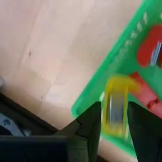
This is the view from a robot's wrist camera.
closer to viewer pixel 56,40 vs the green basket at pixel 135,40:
The green basket at pixel 135,40
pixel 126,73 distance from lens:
0.152 meters
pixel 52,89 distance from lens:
0.191 meters
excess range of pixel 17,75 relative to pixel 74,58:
0.032 meters
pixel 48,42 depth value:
0.169 meters
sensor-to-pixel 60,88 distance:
0.187 meters
